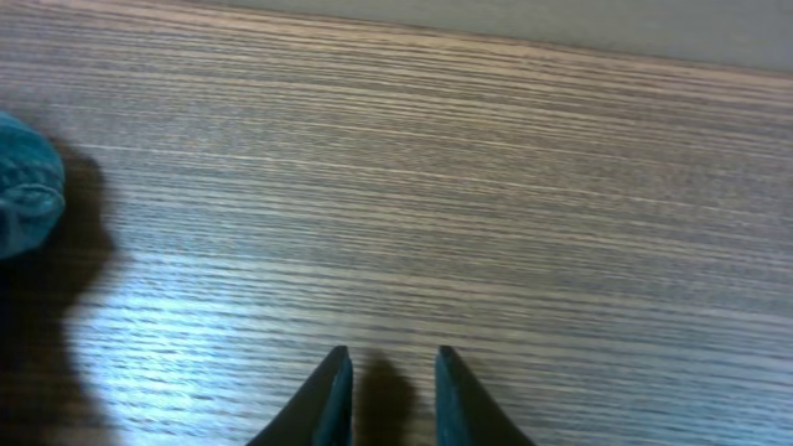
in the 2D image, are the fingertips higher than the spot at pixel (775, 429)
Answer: Yes.
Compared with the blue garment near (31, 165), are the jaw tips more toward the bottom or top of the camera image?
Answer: The jaw tips are nearer the bottom of the camera image than the blue garment near (31, 165).
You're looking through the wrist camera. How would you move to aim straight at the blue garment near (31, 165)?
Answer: Go 0.101 meters left and 0.038 meters up.
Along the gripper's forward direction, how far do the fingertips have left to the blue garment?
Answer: Around 0.036 meters to go.
